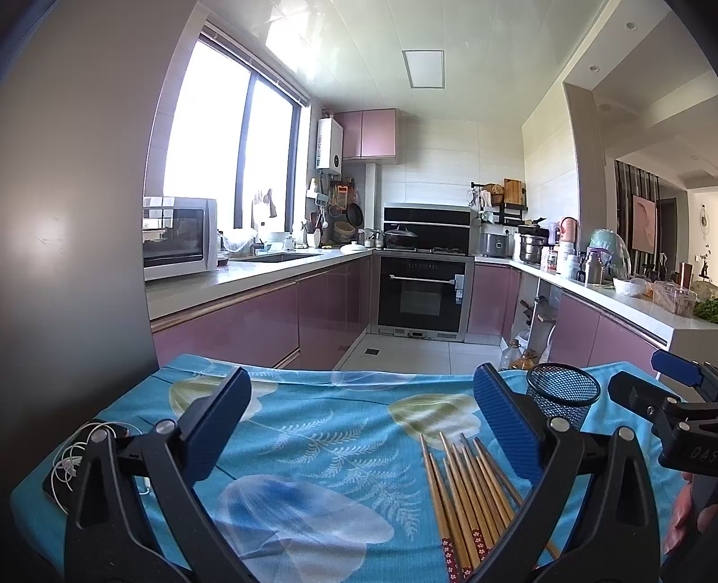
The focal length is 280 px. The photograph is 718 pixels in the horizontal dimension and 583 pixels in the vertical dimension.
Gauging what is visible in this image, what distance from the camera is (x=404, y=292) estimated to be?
2.52m

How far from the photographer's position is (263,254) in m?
1.72

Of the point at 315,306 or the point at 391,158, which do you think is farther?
the point at 391,158

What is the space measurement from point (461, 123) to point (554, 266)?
6.455ft

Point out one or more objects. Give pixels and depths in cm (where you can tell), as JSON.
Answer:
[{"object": "chopsticks", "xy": [467, 498], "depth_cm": 19.0}, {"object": "grey fridge wall", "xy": [67, 224]}, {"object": "cup", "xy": [562, 397]}]

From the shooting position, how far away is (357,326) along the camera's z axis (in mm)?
2305

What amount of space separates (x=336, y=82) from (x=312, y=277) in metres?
1.91

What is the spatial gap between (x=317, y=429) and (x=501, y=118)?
3.24 meters

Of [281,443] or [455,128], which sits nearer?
[281,443]

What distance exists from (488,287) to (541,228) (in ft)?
2.39

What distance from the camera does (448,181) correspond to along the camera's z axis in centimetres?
274.0

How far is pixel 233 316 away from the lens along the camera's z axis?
30.56 inches

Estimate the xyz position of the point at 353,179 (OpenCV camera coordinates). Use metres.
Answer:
(-0.090, -1.239, 2.947)

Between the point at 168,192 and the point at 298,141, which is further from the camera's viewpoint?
the point at 298,141

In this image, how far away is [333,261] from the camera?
160.7 cm

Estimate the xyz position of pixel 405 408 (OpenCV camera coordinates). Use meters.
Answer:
(0.060, 0.162, 0.348)

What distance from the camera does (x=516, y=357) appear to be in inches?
61.99

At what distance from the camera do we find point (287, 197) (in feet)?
7.86
